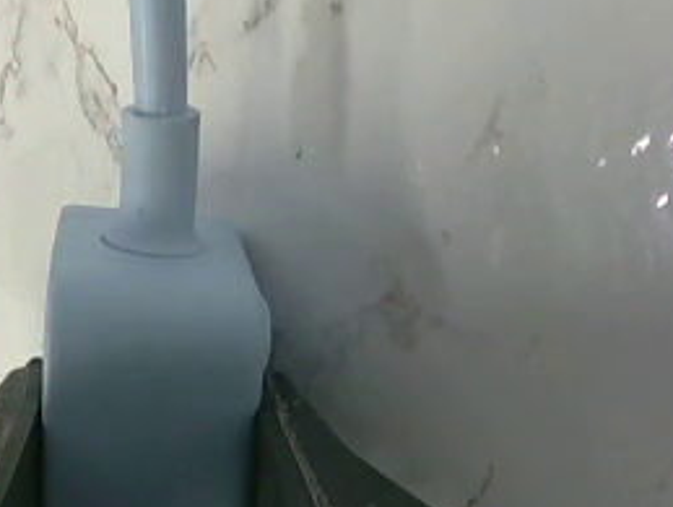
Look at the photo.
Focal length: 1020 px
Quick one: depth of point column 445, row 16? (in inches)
4.9 inches
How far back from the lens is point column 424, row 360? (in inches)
5.3 inches
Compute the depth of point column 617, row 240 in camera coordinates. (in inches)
4.5 inches
